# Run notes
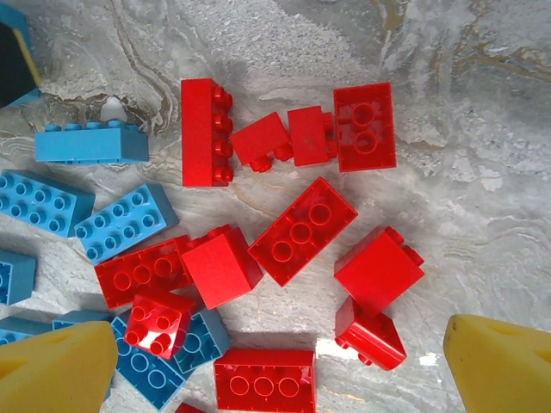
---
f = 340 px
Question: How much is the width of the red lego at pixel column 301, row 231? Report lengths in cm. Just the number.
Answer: 3.1

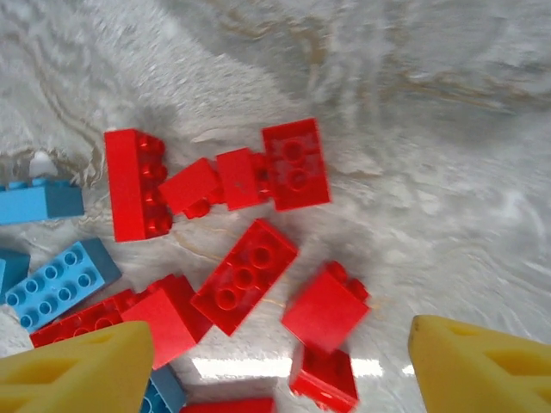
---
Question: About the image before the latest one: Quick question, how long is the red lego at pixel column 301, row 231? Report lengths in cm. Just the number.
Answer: 6.4

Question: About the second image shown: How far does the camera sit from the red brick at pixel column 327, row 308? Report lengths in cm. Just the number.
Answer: 17.8

